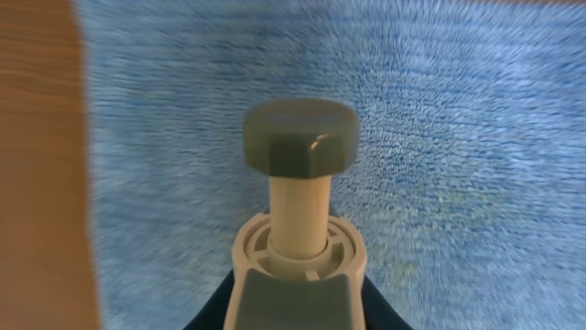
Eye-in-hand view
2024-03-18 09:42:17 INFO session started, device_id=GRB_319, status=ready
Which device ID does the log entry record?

The log entry records the device ID GRB_319.

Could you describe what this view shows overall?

A beige and dark grey device, probably part of the gripper, reaches up from the bottom edge over a mottled blue fabric. The fabric lies on a brown surface that shows along the left side. The picture is somewhat blurry, and nothing else is clearly lying on the fabric.

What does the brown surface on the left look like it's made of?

Probably wood

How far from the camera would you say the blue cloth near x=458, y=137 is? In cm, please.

14.8 cm

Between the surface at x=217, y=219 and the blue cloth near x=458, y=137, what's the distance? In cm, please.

13.8 cm

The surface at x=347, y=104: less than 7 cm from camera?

No

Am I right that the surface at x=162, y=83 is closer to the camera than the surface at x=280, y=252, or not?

No

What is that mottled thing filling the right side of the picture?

It looks like a piece of blue fabric, such as a towel or mat.

